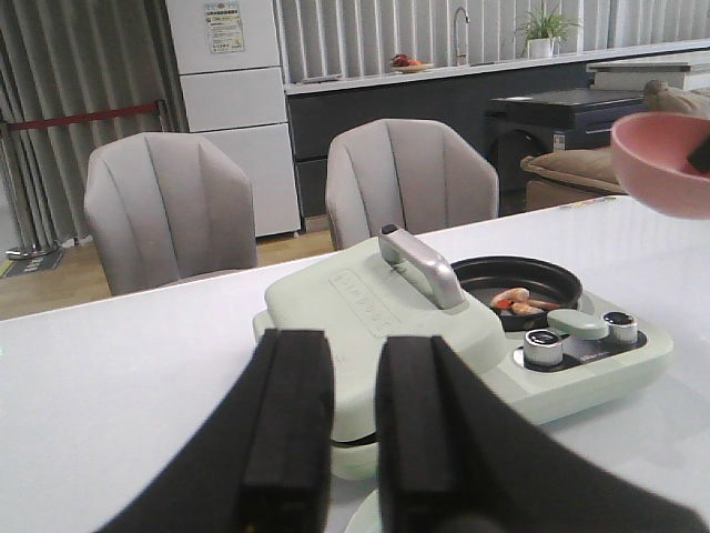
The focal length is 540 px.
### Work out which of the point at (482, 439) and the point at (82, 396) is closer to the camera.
The point at (482, 439)

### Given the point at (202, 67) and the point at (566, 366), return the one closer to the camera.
The point at (566, 366)

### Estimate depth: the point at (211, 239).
Roughly 69.8 in

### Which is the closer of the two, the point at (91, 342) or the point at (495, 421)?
The point at (495, 421)

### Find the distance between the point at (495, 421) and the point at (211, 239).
Roughly 69.5 in

